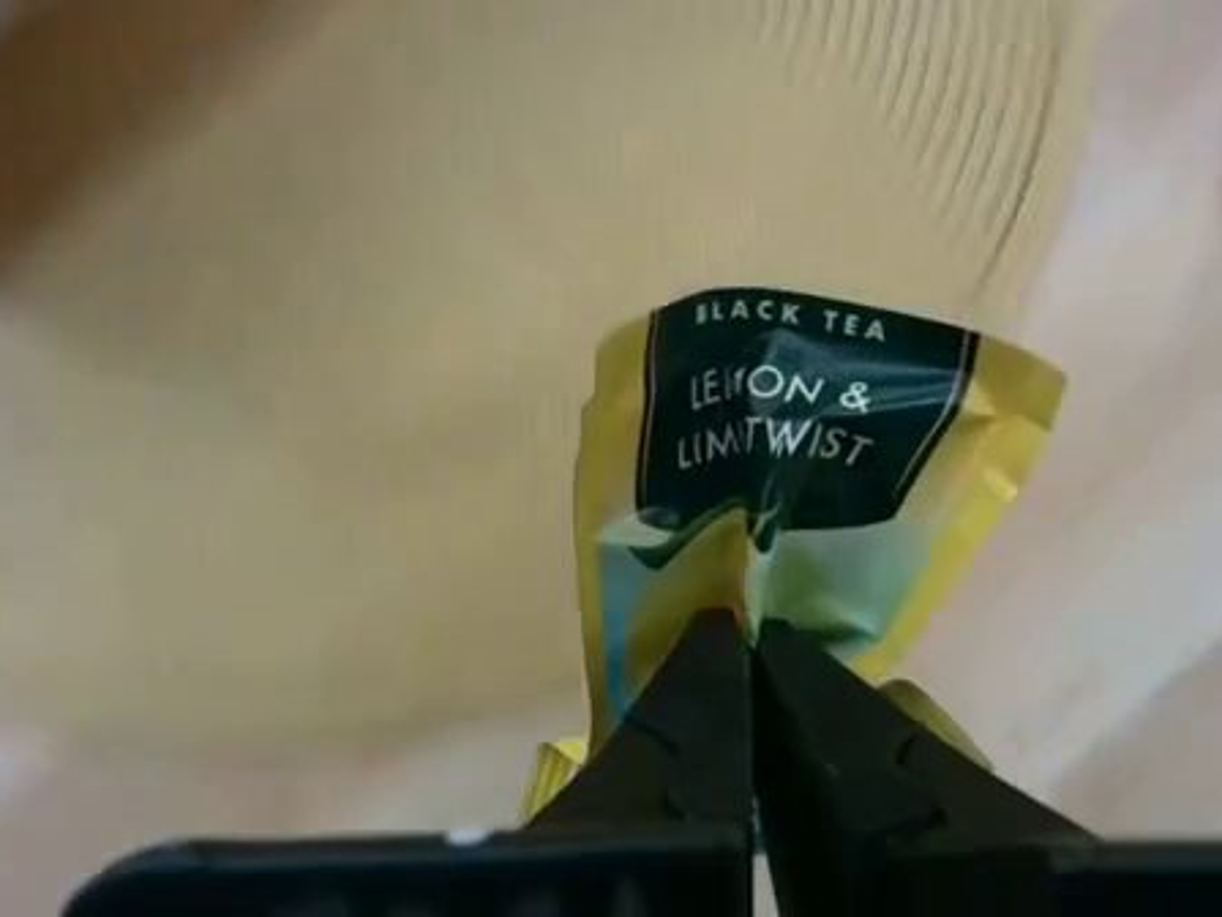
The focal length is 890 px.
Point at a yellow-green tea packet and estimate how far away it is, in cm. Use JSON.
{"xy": [816, 427], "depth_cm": 9.8}
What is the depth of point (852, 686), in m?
0.08
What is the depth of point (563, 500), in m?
0.19
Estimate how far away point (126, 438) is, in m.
0.18
